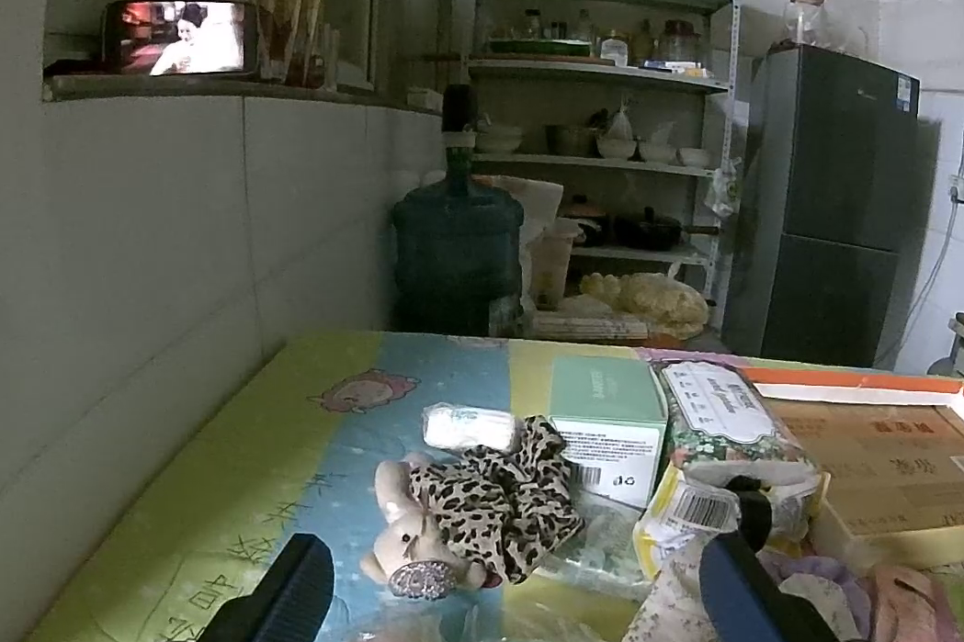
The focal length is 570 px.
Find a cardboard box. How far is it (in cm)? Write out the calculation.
Position in the image: (608, 411)
Endpoints: (556, 426), (664, 434)
Apparent size = √((664 − 556)² + (434 − 426)²) = 108 px
Actual size ≈ 5.9 cm
Distance from the camera = focal length × actual size ÷ apparent size = 570 × 5.9 ÷ 108 = 31.1 cm
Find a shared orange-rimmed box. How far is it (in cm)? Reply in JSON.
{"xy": [925, 461], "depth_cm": 37.5}
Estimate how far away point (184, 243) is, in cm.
37.1
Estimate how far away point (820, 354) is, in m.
2.055
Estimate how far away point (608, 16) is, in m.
1.943
